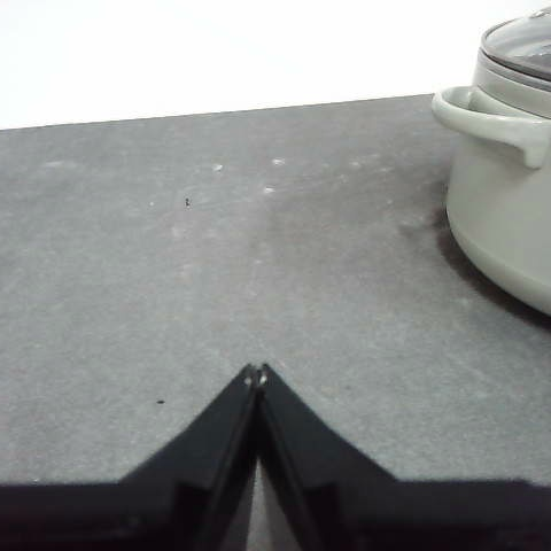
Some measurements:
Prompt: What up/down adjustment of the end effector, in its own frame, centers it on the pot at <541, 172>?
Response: Move 28 millimetres up.

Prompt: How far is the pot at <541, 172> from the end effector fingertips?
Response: The gap is 211 millimetres.

